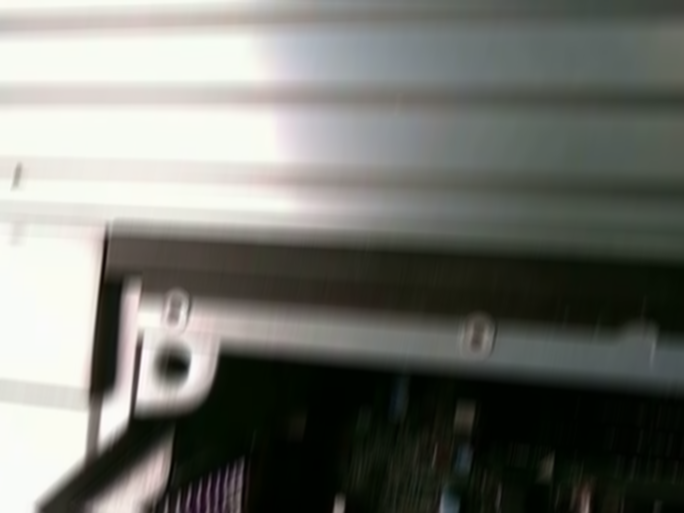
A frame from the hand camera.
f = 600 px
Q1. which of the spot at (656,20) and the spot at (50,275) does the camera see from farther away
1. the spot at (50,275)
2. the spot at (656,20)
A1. 2

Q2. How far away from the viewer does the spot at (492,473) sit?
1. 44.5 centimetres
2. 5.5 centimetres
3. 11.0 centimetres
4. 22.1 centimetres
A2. 4

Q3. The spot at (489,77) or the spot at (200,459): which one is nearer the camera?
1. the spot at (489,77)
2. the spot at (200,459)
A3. 2

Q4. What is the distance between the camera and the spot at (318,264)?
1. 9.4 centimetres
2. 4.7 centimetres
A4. 1

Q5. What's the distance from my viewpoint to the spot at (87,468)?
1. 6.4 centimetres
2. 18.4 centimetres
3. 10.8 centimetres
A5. 3

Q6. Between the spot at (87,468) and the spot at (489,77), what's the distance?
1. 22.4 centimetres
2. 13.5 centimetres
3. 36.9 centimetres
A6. 1

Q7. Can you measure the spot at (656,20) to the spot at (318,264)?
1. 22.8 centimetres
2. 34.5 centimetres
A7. 1

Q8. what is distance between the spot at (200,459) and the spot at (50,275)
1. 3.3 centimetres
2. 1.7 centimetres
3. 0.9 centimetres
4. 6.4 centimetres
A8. 4

